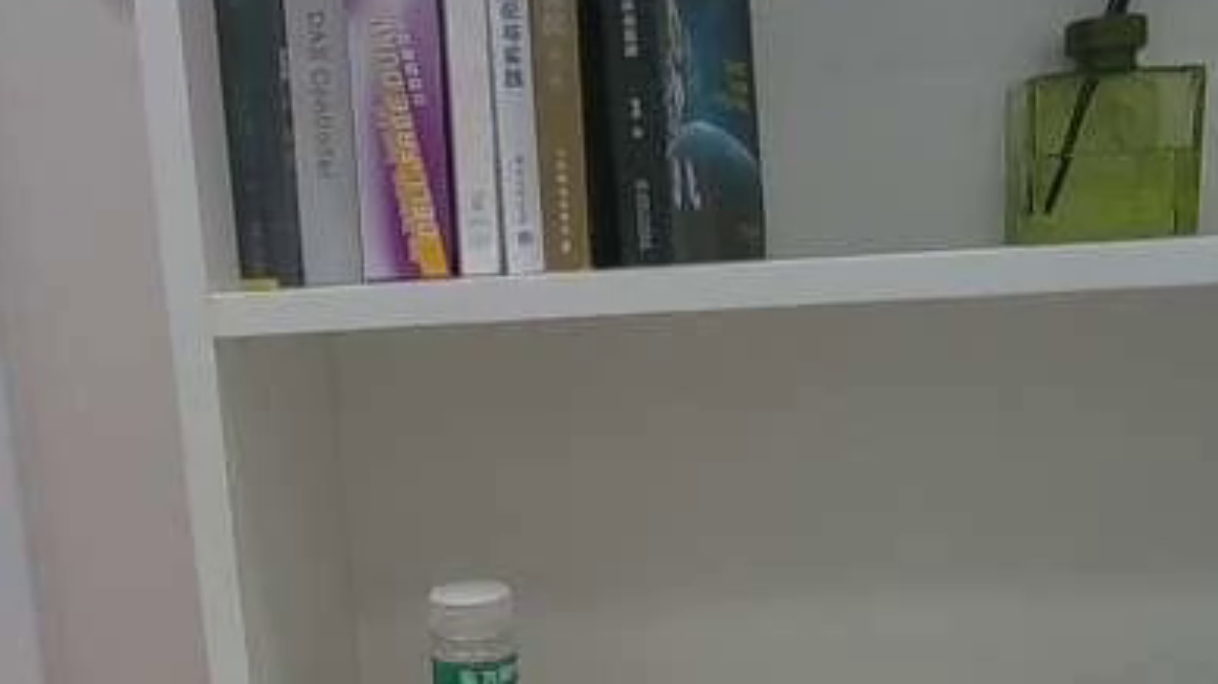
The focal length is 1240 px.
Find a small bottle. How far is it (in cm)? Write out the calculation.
Pixel: (1112, 174)
Edges: (1009, 128), (1203, 128)
Apparent size = 1203 - 1009 = 194 px
True size ~ 9.4 cm
Distance = focal length * true size / apparent size = 1240 * 9.4 / 194 = 60.1 cm
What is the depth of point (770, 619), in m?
0.73
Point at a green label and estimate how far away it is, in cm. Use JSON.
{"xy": [491, 676], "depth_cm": 53.6}
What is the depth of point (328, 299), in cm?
48.0
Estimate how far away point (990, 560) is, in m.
0.72
